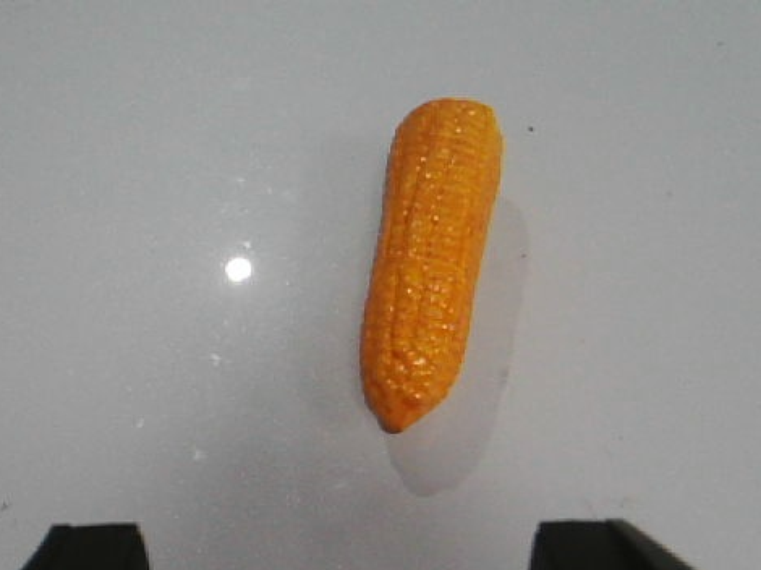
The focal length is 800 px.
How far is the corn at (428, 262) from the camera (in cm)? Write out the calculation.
Real span ≈ 13.0 cm
Opposite edges: (401, 430), (455, 99)
Span in pixels = √((455 - 401)² + (430 - 99)²) = 335 px
Depth = focal length · real span / span in pixels = 800 · 13.0 / 335 = 31.0 cm
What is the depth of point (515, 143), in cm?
35.0
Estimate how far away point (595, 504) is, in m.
0.284
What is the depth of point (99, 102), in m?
0.388
